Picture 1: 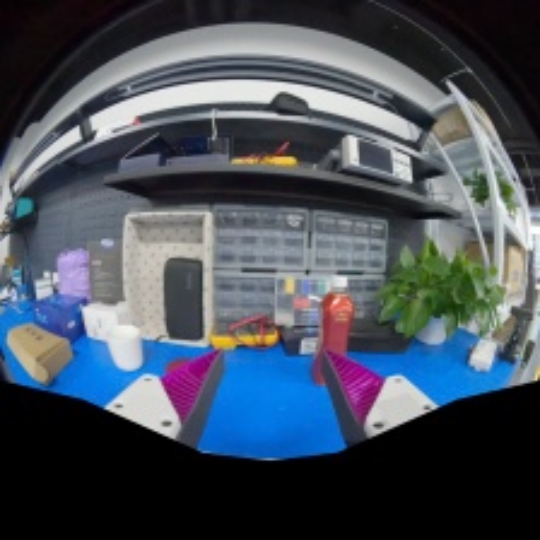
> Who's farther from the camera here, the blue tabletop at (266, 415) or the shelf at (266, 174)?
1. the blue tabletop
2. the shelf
2
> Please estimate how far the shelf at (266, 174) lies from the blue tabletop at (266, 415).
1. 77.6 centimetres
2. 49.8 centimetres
2
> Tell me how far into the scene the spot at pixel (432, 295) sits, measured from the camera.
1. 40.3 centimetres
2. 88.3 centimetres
1
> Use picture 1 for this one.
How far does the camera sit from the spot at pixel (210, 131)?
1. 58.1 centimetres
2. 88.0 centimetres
1
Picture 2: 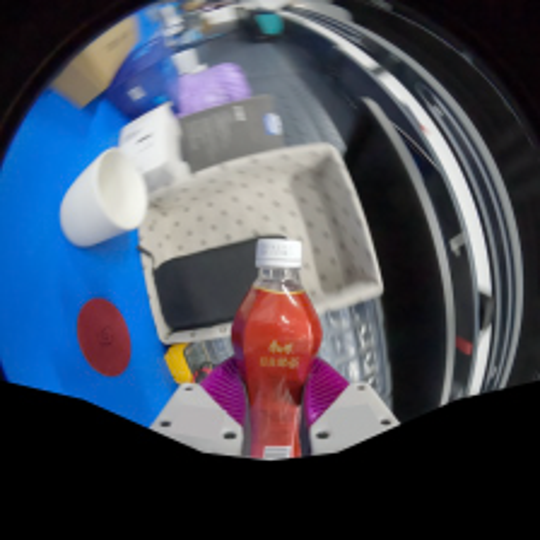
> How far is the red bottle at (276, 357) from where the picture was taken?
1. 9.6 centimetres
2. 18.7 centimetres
1
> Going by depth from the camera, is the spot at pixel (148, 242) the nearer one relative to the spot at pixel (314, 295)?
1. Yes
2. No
1
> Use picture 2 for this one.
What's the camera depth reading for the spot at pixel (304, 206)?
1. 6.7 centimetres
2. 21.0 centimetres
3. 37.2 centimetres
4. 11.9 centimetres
3
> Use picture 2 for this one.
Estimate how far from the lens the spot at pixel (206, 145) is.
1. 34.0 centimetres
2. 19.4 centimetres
1
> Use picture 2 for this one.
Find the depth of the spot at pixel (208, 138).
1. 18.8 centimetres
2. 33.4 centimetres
2
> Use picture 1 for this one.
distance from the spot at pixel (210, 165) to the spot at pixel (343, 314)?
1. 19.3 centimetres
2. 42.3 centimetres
2
